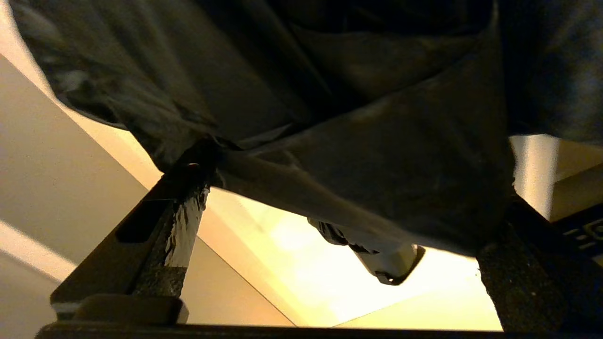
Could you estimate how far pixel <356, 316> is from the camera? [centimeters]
It's roughly 31.2 centimeters from the lens.
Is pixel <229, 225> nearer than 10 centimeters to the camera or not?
Nope
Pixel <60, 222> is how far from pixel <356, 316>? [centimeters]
Just about 27.6 centimeters.
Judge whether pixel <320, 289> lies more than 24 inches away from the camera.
Nope
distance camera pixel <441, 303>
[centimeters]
Looks like 29.2 centimeters.
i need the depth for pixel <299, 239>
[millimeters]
218 millimeters or so.
